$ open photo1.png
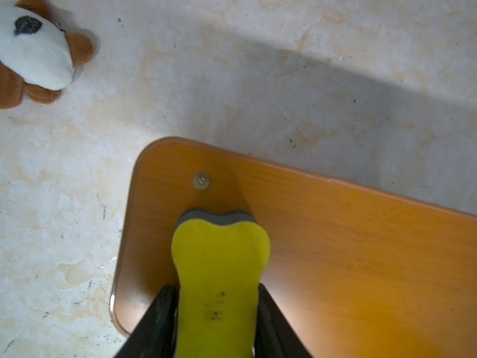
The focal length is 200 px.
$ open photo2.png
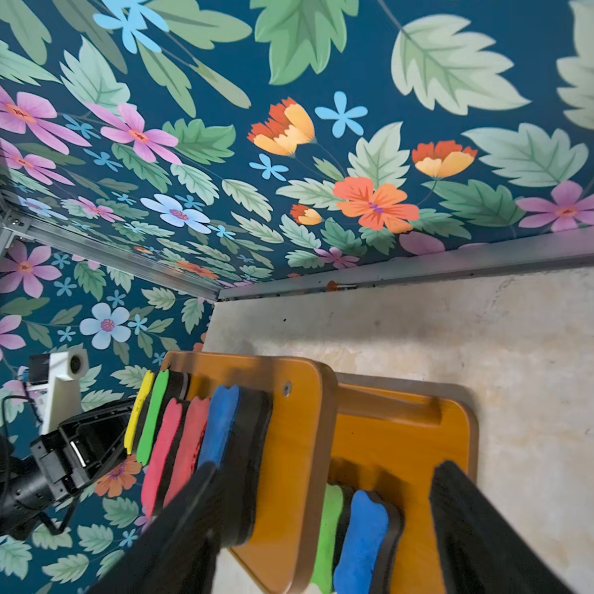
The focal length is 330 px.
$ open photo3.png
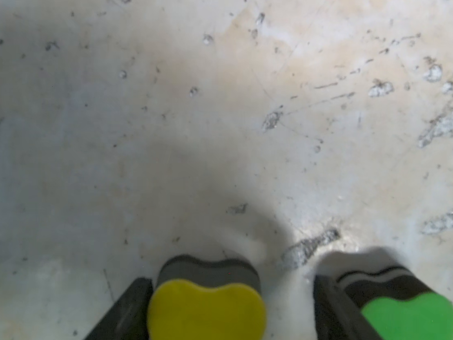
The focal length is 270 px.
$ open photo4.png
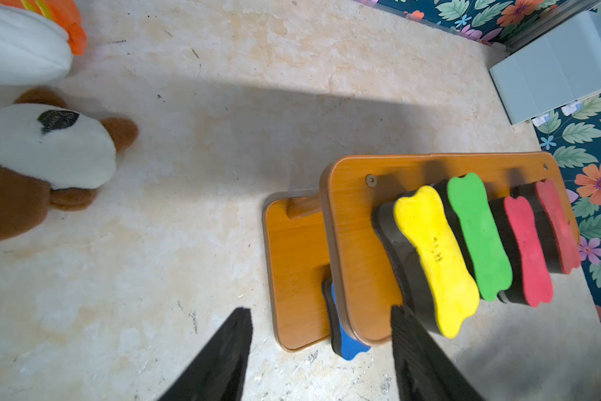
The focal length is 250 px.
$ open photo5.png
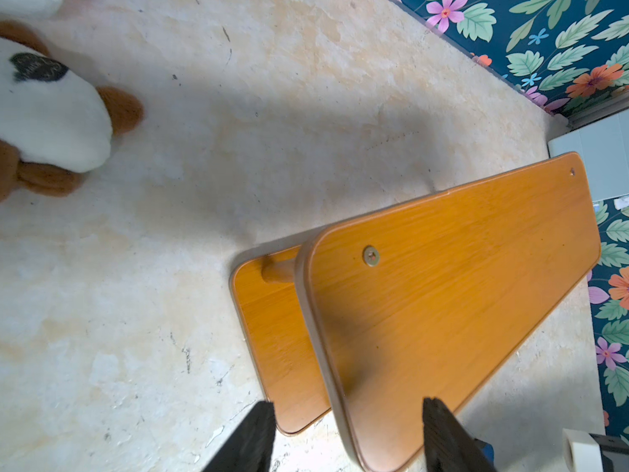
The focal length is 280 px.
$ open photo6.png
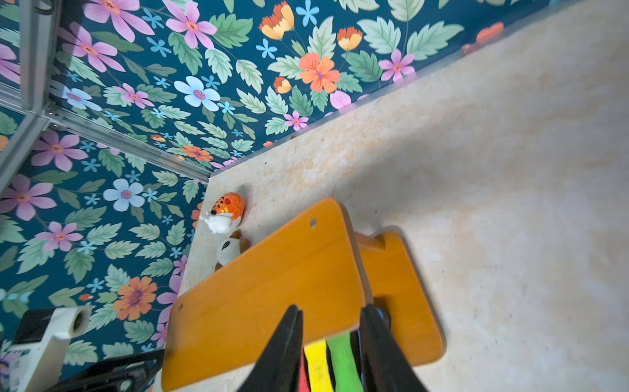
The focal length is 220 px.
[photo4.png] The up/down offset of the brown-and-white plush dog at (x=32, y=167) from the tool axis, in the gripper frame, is 1.6 centimetres up.
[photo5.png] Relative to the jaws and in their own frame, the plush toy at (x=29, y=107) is 16.6 centimetres to the left, 8.6 centimetres up and 9.8 centimetres forward.
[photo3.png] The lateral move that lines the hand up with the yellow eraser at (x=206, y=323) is 0.9 centimetres to the left.
